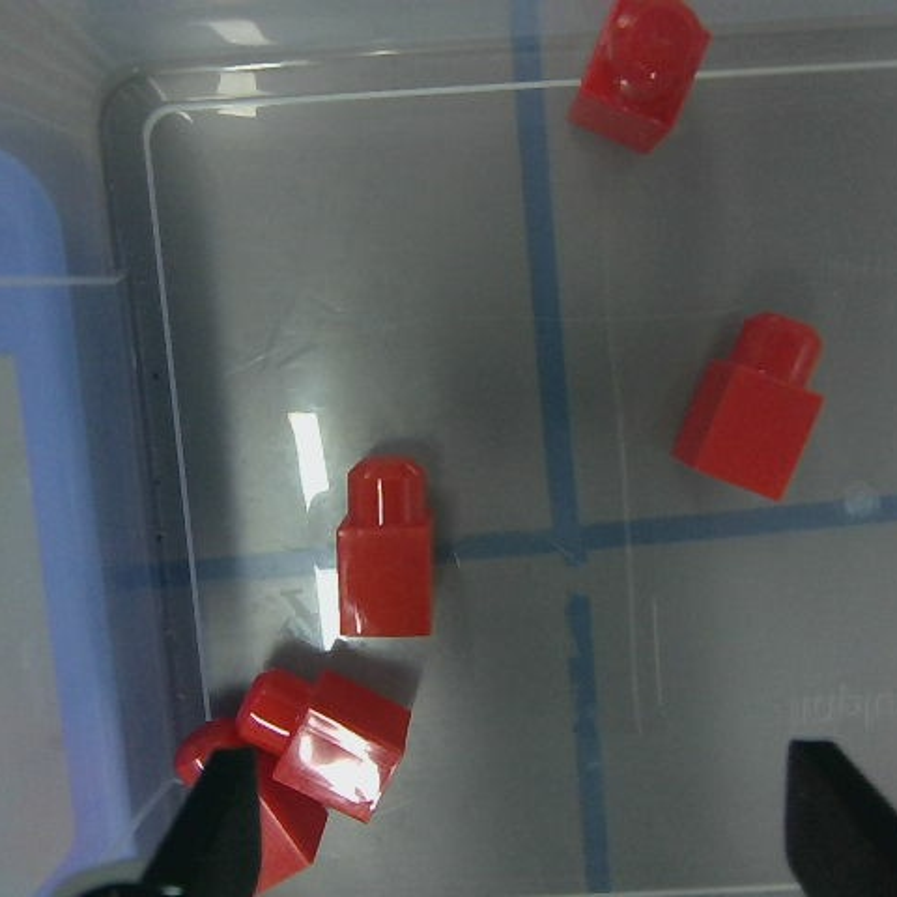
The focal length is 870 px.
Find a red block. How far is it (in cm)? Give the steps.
Position in the image: (651, 47)
Opposite edges: (596, 48), (689, 89)
Size in the image = √((689 − 596)² + (89 − 48)²) = 102 px
Actual size ≈ 3.0 cm
Distance from the camera = focal length × actual size / size in the image = 870 × 3.0 / 102 = 25.6 cm
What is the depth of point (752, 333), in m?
0.287
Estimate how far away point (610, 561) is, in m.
0.322
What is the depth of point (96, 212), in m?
0.297
